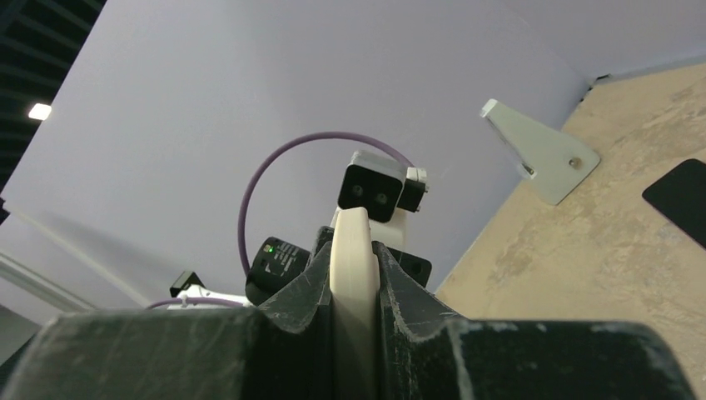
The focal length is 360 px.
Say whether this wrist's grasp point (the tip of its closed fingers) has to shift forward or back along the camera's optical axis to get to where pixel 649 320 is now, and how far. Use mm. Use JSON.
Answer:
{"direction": "forward", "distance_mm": 232}

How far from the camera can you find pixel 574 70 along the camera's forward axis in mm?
786

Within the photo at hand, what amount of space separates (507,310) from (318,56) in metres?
0.612

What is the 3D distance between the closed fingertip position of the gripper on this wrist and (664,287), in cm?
41.5

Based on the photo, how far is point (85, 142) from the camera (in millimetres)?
814

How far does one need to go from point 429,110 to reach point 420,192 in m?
0.575

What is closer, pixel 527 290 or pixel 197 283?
pixel 197 283

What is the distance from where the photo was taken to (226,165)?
814mm

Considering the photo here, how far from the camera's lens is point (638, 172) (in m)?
0.512

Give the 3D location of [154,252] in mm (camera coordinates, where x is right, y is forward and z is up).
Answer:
(-493, 862, -115)

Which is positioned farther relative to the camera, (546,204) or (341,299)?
(546,204)

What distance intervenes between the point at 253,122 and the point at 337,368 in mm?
768

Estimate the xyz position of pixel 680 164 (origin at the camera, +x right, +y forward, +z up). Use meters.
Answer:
(0.405, 0.450, 0.051)

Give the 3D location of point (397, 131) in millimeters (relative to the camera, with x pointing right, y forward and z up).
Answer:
(83, 794, 162)

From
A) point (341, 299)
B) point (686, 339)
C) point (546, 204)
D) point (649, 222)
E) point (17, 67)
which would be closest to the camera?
point (341, 299)

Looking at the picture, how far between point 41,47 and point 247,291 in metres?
2.954

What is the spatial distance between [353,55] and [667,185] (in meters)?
0.587

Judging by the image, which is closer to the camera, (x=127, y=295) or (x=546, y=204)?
(x=546, y=204)

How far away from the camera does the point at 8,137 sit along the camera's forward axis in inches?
100.47

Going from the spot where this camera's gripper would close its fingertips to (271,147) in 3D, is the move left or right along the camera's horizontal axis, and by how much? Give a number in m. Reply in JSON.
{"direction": "left", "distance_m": 0.194}

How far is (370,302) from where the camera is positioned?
4.02 inches

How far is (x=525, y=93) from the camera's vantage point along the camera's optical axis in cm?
78.2

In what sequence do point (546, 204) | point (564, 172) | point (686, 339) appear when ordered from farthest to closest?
point (546, 204) → point (564, 172) → point (686, 339)

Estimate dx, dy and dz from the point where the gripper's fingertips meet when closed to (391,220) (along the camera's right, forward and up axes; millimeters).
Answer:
(26, 121, 15)

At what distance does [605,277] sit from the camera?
45.5cm

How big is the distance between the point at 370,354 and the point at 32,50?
3.146 meters

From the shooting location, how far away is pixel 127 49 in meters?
0.771
